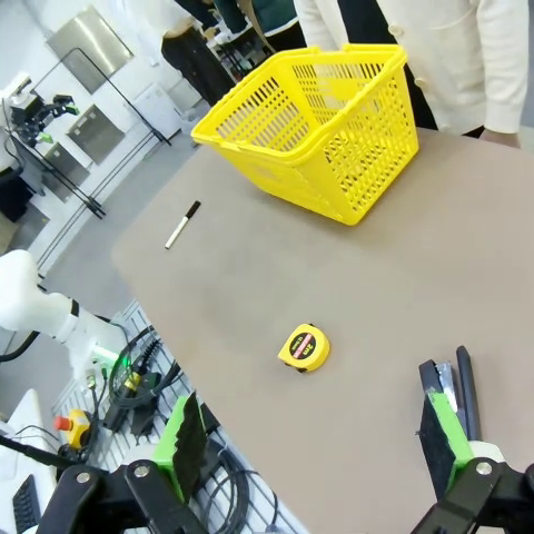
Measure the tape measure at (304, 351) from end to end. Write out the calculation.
Actual span ≈ 5.9 cm
Opposite edges: (294, 367), (320, 329)
Span in pixels = √((320 - 294)² + (367 - 329)²) = 46 px
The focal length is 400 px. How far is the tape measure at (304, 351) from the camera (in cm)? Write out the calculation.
Distance from the camera = focal length · actual span / span in pixels = 400 · 5.9 / 46 = 51.3 cm
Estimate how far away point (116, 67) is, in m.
3.515
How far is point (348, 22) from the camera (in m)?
0.658
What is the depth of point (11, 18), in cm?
257.1
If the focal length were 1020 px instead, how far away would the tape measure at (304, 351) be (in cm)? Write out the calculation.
Distance from the camera = focal length · actual span / span in pixels = 1020 · 5.9 / 46 = 130.8 cm
